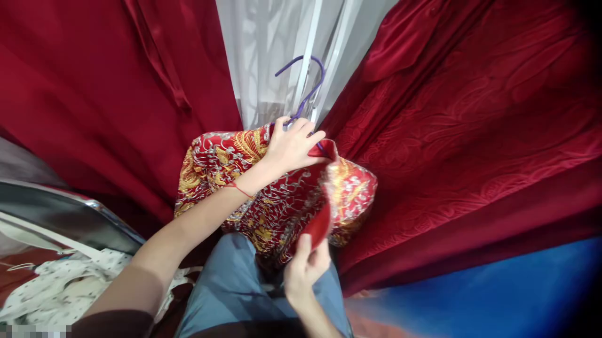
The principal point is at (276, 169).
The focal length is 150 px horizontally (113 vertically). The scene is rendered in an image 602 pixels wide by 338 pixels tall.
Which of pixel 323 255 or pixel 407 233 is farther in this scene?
pixel 407 233

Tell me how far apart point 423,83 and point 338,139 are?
0.541ft

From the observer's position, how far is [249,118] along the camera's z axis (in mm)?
536

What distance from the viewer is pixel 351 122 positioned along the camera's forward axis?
309mm

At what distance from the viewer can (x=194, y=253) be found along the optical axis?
0.790 m

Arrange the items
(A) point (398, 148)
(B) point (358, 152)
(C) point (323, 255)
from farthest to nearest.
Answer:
(B) point (358, 152)
(A) point (398, 148)
(C) point (323, 255)

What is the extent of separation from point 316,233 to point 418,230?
0.172m

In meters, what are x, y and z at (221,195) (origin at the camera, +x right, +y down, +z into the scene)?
(-0.083, 0.053, 0.224)

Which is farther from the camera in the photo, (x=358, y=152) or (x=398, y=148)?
(x=358, y=152)

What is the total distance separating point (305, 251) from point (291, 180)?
167mm

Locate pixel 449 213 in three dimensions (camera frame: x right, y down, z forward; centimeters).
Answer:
(23.5, 8.0, 20.2)

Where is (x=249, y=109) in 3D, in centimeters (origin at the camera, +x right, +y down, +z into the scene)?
(-9.1, -27.5, 51.0)

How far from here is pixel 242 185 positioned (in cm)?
22.9

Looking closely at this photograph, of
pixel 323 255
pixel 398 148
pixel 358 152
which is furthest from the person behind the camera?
pixel 358 152

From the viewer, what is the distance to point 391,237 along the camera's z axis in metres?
0.280

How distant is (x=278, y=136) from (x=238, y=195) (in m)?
0.139

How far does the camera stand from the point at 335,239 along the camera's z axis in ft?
1.739

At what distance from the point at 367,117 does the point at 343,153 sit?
0.107m

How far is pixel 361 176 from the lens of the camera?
0.876ft

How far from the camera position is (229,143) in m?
0.288

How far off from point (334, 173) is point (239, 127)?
0.419 m

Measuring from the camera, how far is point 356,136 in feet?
1.012
